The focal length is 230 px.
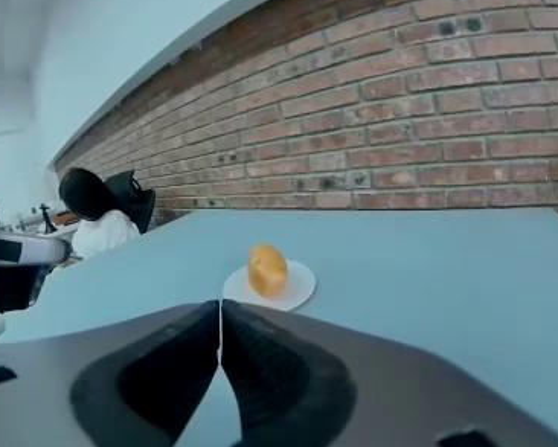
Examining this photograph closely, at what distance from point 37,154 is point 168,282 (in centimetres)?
407.2

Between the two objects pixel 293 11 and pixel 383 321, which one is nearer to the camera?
pixel 383 321

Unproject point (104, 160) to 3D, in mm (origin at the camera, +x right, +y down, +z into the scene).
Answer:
(-1351, -468, 1417)

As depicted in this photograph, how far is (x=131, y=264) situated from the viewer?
535mm

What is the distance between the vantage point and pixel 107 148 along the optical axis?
1.330 meters

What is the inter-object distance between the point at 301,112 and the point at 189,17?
1.611ft

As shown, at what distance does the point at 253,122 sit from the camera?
0.742 meters

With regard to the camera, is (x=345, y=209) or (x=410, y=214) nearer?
(x=410, y=214)

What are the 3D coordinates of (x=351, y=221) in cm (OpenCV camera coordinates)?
(19.2, -0.2, 62.1)

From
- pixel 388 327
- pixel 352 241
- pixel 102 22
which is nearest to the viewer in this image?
pixel 388 327

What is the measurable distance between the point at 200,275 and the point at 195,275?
1.1 centimetres

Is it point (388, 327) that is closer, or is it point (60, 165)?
point (388, 327)

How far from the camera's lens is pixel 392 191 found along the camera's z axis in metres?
0.632

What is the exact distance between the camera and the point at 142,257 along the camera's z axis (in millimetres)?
574

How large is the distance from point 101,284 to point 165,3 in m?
0.961

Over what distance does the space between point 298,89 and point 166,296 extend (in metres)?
0.655

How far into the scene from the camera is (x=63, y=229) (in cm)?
106.7

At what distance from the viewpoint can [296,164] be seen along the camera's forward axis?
0.732 m

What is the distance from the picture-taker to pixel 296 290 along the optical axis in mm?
375

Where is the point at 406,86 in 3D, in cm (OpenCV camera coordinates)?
(34.0, -33.1, 51.2)

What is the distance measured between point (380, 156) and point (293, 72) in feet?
1.158

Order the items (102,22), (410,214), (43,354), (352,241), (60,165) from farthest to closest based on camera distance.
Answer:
(60,165) > (102,22) > (410,214) > (352,241) > (43,354)

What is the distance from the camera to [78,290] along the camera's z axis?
414 mm
